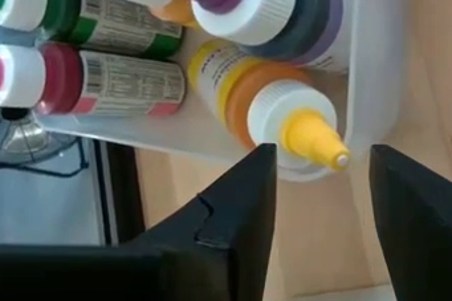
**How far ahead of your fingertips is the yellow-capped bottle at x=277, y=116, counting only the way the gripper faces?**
approximately 2.8 centimeters

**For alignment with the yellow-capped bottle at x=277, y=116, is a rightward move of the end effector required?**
nope

